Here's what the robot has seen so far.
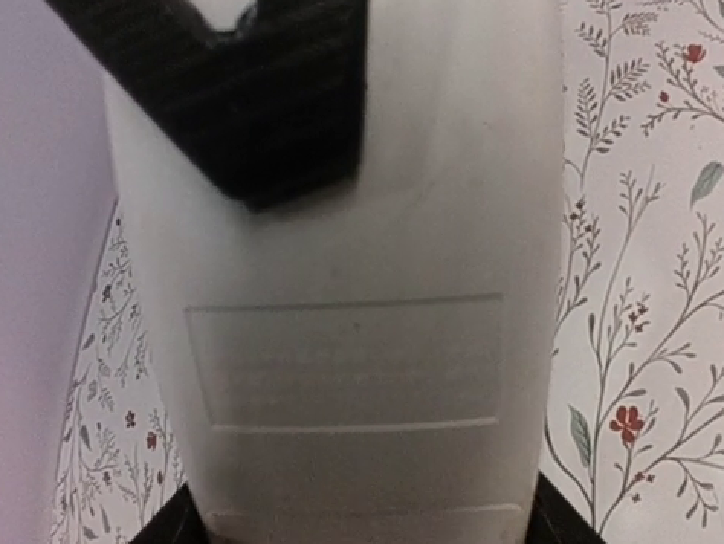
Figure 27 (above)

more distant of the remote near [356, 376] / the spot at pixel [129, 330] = spot at pixel [129, 330]
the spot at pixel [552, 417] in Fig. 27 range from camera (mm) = 224
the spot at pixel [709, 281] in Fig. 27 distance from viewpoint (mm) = 195
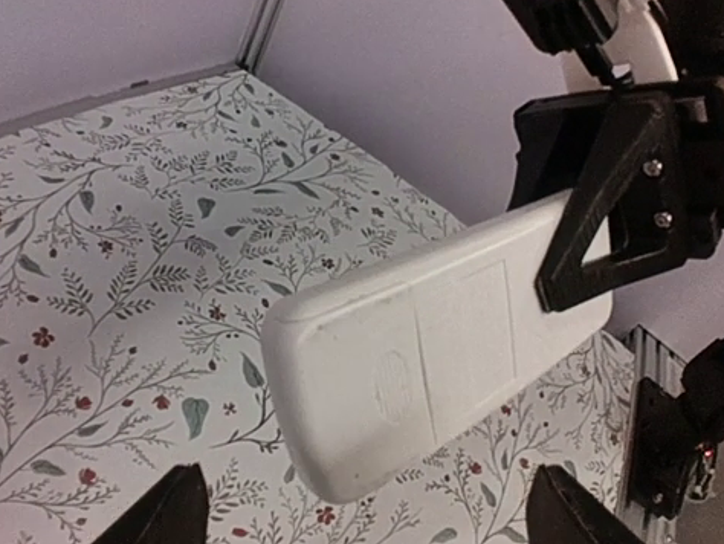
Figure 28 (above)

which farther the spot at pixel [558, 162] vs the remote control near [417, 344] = spot at pixel [558, 162]
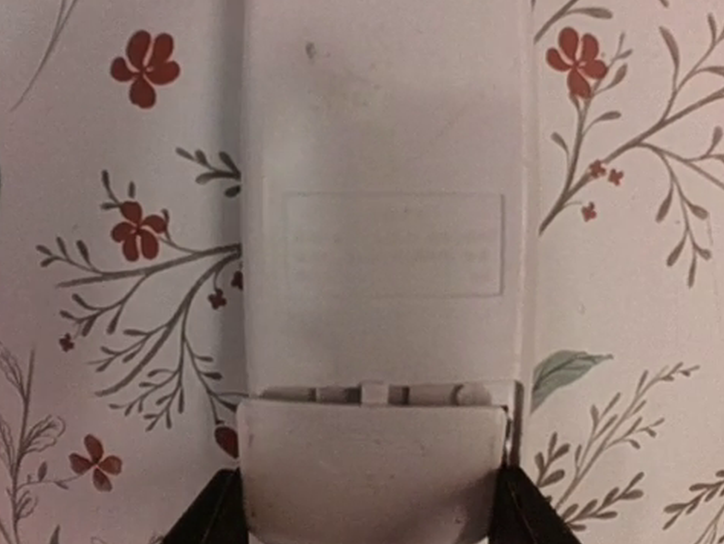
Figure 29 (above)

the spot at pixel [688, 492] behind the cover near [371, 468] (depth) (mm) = 22
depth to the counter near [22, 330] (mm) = 106
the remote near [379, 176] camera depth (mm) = 88
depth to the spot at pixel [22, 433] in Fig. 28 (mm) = 277
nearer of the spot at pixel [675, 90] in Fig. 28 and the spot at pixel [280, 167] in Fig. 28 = spot at pixel [675, 90] in Fig. 28
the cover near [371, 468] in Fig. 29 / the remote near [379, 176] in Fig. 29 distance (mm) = 54
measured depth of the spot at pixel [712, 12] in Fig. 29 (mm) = 102
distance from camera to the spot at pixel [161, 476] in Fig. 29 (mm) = 110
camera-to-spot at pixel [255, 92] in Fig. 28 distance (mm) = 698
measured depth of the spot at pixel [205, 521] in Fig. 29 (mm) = 76
